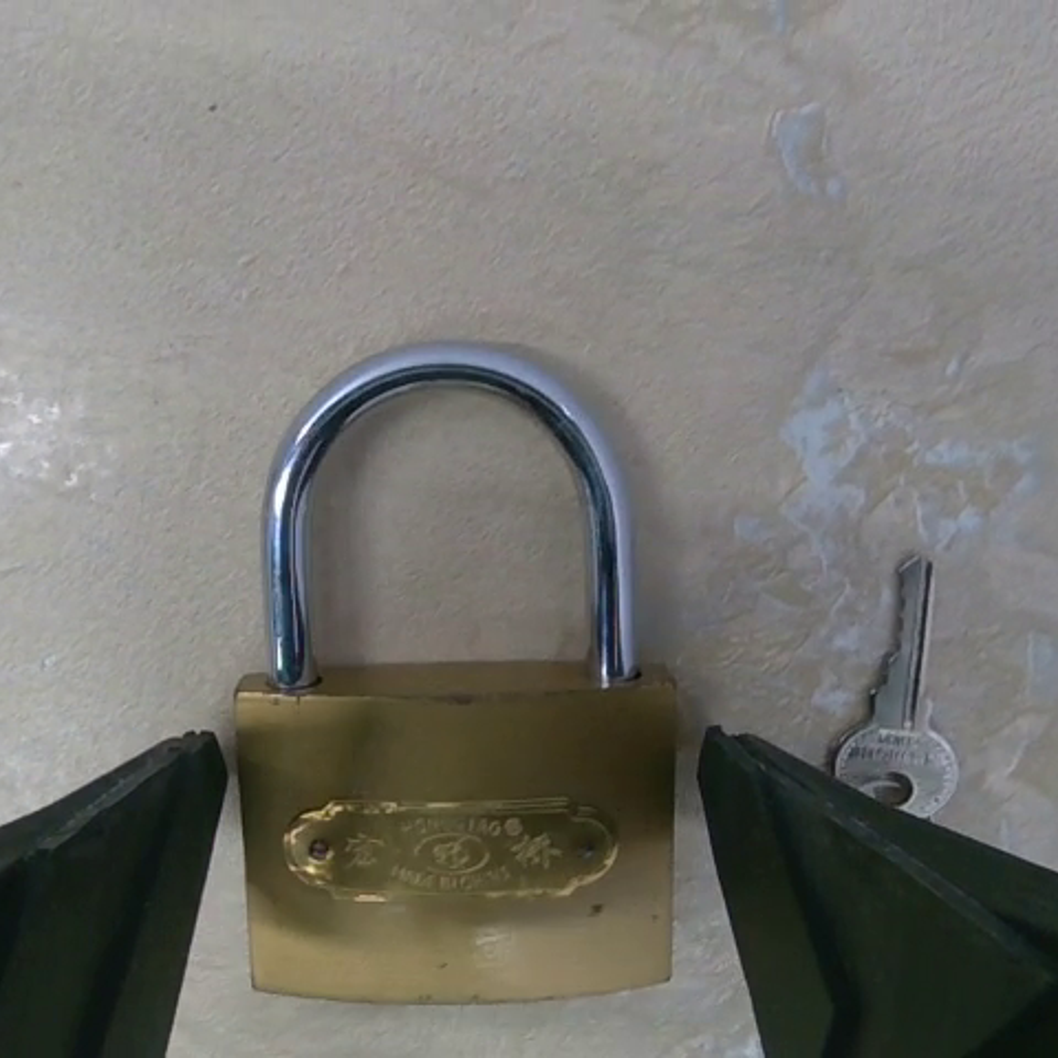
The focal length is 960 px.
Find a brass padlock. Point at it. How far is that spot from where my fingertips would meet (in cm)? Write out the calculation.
Where the fingertips would meet: at (459, 777), depth ≈ 14.6 cm
Brass padlock: at (455, 783), depth ≈ 14.2 cm
Forward = object depth − fingertip depth = 14.2 − 14.6 = -0.4 cm
Right of the fingertips ≈ -0.1 cm
Down from the fingertips ≈ 0.0 cm
Straight-line distance = √(forward² + right² + down²) = √((-0.4)² + (-0.1)² + 0.0²) = 0.4 cm
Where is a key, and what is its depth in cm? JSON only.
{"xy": [895, 761], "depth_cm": 15.9}
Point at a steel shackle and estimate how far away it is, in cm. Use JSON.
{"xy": [468, 364], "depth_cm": 14.7}
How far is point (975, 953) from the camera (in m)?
0.071
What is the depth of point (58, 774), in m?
0.159
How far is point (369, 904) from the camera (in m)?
0.147
